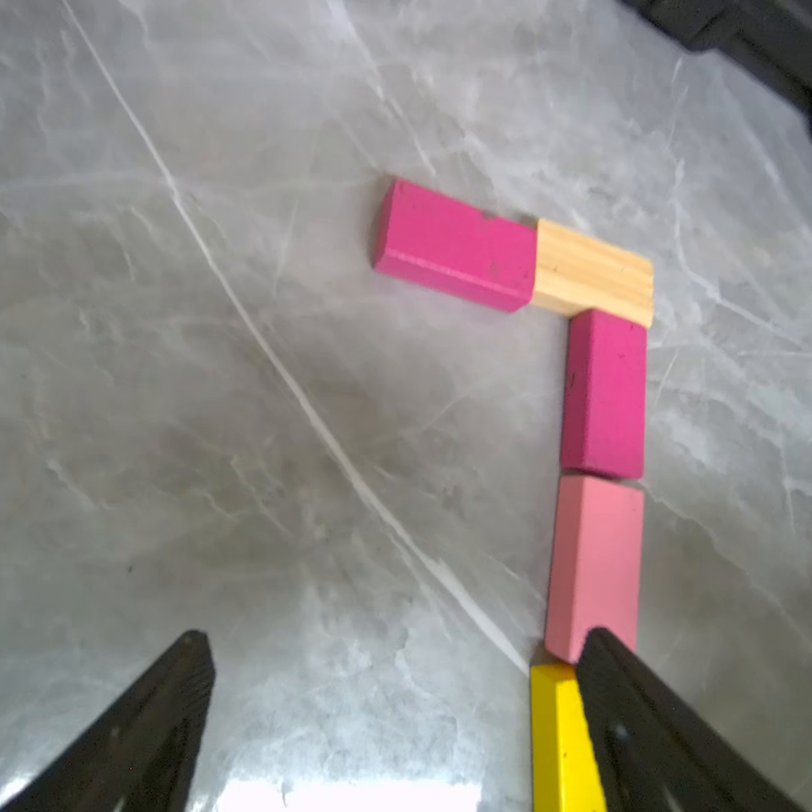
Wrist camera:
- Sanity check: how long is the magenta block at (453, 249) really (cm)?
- 6.2 cm
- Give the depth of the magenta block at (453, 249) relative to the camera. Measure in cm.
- 16.4 cm
